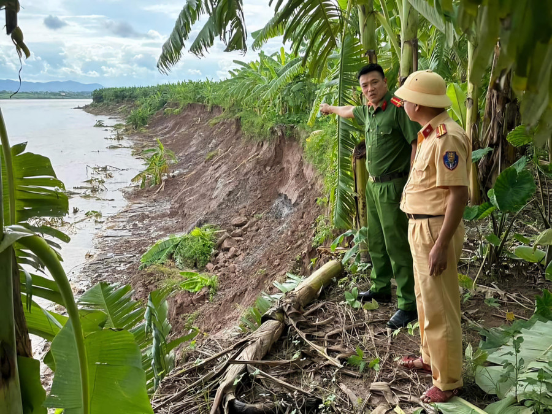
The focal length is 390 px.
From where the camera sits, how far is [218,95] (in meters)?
14.3

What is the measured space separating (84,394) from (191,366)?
163 cm

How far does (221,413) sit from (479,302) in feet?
6.49

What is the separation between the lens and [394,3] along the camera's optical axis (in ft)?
13.1

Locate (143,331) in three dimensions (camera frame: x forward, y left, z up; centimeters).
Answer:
(255, 86, -81)

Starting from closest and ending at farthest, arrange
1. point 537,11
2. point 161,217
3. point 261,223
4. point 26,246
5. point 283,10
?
point 537,11
point 26,246
point 283,10
point 261,223
point 161,217

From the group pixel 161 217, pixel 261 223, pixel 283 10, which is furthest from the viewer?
pixel 161 217

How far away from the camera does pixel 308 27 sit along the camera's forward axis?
8.87ft

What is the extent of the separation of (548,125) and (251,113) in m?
10.9

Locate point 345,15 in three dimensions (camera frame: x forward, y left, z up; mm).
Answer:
(3307, -585, 1607)

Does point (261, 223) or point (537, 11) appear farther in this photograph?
point (261, 223)

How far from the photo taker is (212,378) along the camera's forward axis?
2346 mm

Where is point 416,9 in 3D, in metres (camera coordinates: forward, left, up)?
(2.65, -0.94, 1.33)

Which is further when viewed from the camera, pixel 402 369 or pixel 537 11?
pixel 402 369

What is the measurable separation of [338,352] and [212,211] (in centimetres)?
714

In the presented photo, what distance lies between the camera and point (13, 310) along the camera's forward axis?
0.84 metres

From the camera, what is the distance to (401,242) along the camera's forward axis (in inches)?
106

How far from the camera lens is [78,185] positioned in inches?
544

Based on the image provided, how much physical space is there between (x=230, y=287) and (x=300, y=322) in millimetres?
3957

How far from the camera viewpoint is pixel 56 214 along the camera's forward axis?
1.89 m

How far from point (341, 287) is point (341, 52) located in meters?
1.97

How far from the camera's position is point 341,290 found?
132 inches

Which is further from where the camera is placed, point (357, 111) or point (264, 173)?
point (264, 173)
